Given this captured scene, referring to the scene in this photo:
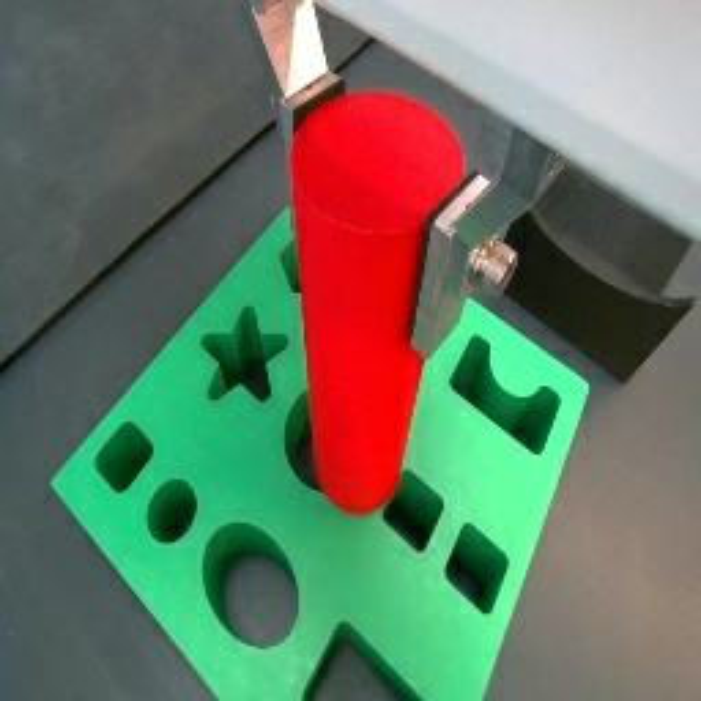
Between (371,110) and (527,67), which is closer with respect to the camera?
(527,67)

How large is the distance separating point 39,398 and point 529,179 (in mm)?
342

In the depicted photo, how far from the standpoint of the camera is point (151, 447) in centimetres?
27.3

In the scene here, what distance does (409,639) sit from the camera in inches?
8.13

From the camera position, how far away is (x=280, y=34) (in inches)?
4.94

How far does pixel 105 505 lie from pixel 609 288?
333 millimetres

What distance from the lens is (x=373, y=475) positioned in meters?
0.20

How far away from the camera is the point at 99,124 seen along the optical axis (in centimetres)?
34.3

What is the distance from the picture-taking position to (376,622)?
0.21 meters

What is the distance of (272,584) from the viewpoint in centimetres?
26.0

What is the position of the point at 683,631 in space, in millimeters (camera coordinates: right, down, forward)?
(204, 124, 254)

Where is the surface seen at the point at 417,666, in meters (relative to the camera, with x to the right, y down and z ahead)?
(0.036, 0.112, 0.202)

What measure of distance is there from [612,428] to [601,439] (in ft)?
0.04

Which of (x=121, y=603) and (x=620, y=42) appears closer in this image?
(x=620, y=42)

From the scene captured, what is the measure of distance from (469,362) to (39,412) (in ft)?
1.01

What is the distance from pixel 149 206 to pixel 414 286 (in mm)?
320

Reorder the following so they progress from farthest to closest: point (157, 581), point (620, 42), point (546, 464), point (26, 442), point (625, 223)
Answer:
point (625, 223) > point (26, 442) > point (546, 464) > point (157, 581) > point (620, 42)

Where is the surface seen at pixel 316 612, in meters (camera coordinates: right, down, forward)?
(-0.013, 0.096, 0.210)

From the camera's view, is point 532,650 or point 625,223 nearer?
point 532,650

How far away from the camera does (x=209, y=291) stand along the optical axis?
354mm

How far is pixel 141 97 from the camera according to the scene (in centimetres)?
35.9

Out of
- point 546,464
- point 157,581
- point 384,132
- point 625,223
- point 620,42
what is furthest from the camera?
point 625,223

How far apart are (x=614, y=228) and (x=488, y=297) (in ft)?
0.39
